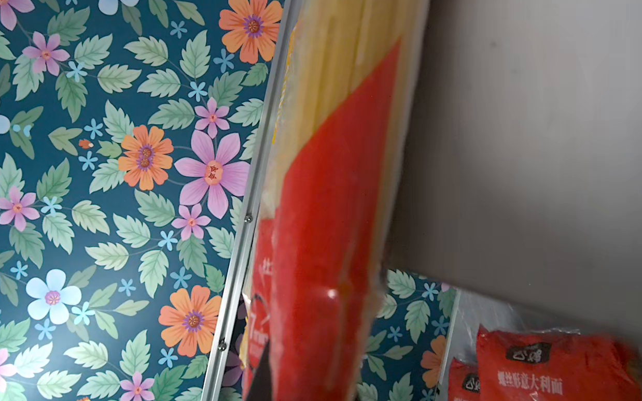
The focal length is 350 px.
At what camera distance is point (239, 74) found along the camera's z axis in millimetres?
584

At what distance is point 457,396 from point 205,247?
1.440ft

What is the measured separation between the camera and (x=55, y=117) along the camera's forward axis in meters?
0.543

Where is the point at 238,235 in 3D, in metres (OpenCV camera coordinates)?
(-0.140, 0.053, 0.600)

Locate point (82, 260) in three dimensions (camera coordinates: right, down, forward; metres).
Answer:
(-0.410, 0.094, 0.589)

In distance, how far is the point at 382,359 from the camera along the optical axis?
0.726m

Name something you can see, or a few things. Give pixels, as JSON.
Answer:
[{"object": "white board", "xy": [587, 70]}]

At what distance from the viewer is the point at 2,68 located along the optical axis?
20.33 inches

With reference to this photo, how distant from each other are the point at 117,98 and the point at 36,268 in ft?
0.994

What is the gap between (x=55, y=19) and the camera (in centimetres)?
51.5

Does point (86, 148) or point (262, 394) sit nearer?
point (262, 394)

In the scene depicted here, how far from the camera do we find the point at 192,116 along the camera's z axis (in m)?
0.581

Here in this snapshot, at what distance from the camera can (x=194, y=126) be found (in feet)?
1.920

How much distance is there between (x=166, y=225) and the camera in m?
0.605

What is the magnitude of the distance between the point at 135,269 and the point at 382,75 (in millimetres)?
654

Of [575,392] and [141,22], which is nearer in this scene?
[575,392]

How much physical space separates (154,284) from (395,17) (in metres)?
0.657

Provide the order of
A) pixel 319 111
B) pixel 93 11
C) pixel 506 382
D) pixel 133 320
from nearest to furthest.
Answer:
1. pixel 319 111
2. pixel 506 382
3. pixel 93 11
4. pixel 133 320
